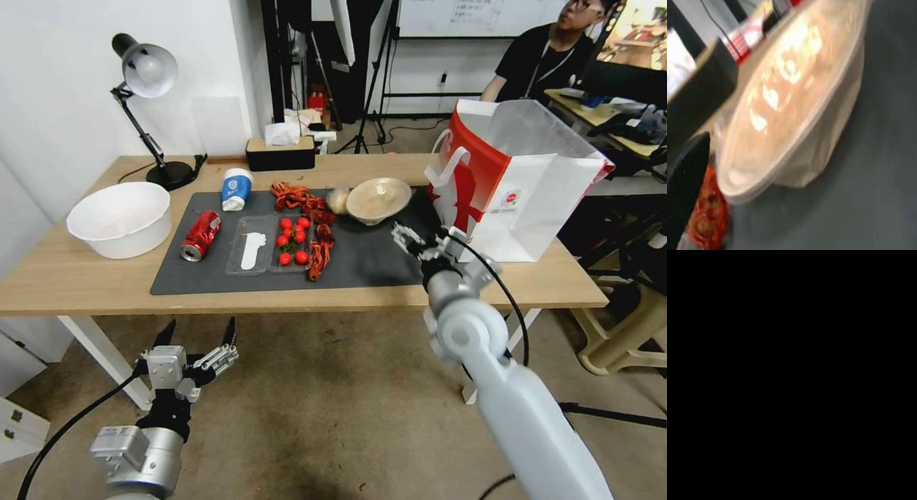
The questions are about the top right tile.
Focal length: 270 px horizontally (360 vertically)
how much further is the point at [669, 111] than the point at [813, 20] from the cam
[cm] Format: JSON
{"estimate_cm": 24.9}
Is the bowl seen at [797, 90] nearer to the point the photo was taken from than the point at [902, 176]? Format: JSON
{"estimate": false}
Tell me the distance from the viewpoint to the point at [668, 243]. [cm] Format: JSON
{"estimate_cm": 9.0}
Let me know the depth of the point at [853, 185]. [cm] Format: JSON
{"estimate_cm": 23.6}
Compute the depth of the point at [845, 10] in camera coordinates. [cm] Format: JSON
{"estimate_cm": 28.8}
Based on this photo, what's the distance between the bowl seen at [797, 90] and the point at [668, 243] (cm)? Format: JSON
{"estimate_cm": 24.2}
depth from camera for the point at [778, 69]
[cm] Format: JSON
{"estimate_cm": 32.7}
